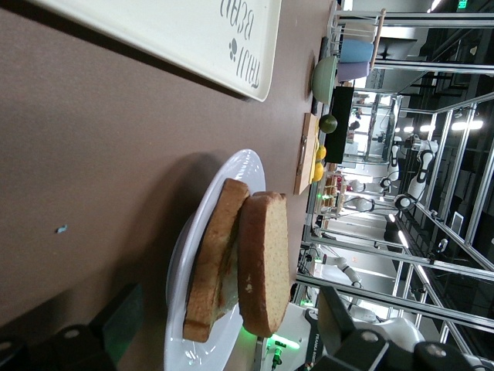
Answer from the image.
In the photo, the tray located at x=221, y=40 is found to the left of the gripper.
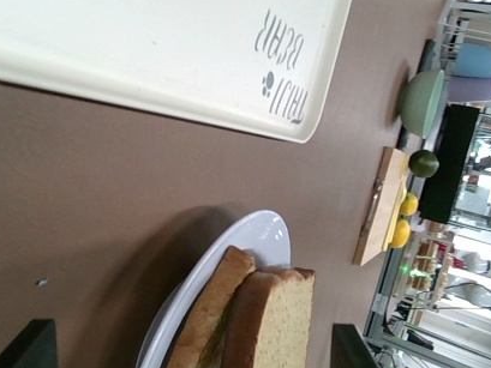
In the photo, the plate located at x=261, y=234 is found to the right of the gripper.
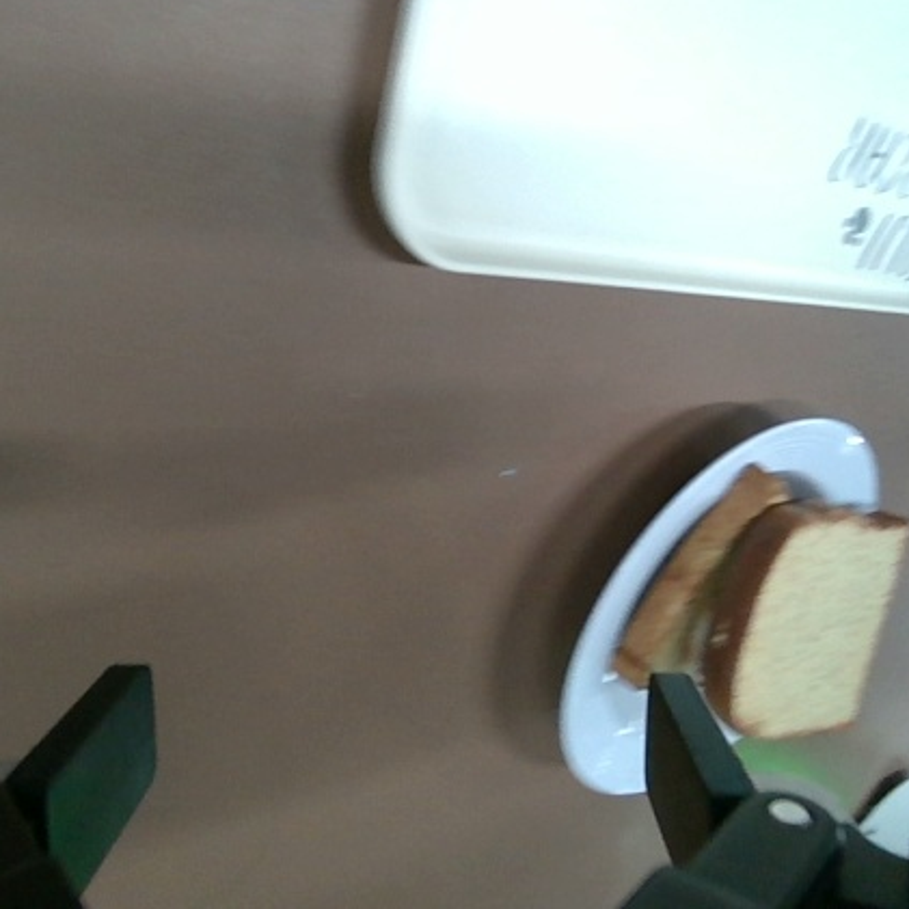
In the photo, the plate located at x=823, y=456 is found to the right of the gripper.
